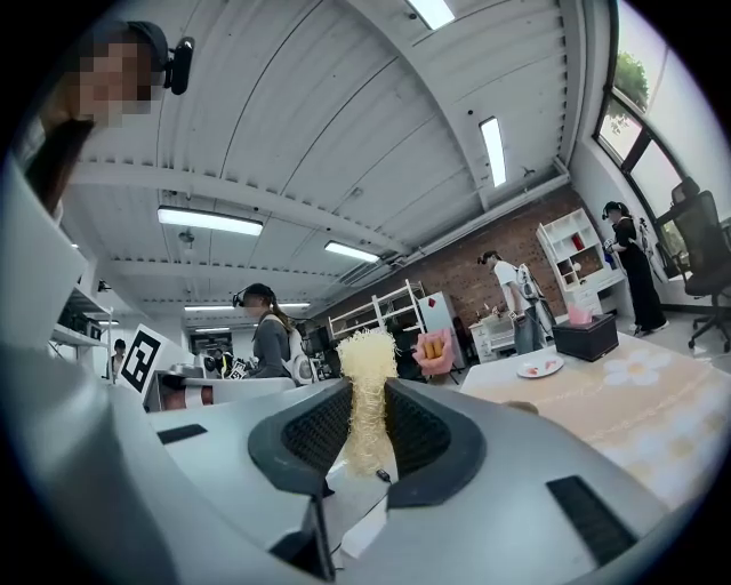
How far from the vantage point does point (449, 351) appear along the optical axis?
262.7 cm

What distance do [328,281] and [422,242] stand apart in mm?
2587

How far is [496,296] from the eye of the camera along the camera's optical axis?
2964mm

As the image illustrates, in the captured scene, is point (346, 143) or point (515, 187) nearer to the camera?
point (346, 143)

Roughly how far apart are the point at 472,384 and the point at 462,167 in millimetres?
2816

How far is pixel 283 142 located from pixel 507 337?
3.940 m

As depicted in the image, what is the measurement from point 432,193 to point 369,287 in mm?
3185

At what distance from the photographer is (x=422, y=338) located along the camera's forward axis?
320.3 cm

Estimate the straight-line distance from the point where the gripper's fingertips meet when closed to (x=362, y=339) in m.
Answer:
0.024

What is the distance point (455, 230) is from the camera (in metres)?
3.296

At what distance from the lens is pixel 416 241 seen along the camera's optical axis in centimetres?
390.3

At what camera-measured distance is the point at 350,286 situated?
497.3 cm

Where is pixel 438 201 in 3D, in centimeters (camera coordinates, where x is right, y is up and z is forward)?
(120.2, 163.6, 269.3)

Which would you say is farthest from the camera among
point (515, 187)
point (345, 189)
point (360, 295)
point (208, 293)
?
point (360, 295)

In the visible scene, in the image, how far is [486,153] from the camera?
175.6 centimetres

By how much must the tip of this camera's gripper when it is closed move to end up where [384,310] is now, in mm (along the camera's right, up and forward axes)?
(391, -339, 4285)

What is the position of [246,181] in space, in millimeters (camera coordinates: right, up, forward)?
(-1389, 1286, 1492)

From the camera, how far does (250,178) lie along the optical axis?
1488mm

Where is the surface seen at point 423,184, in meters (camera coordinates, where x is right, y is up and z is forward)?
(0.804, 1.653, 2.263)

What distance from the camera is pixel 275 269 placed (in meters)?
3.460

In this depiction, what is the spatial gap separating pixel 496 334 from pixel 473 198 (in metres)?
2.500

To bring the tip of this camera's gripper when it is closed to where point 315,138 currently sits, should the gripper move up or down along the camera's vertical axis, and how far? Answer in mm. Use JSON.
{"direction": "up", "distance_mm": 1603}

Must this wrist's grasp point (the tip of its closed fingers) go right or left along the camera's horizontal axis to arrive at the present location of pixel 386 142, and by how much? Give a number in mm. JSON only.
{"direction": "right", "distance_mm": 196}

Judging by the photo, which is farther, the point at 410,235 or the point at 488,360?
the point at 410,235

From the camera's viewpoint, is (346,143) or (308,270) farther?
(308,270)

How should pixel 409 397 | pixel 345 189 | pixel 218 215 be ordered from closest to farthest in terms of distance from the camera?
1. pixel 409 397
2. pixel 218 215
3. pixel 345 189

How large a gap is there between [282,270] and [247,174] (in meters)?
2.361
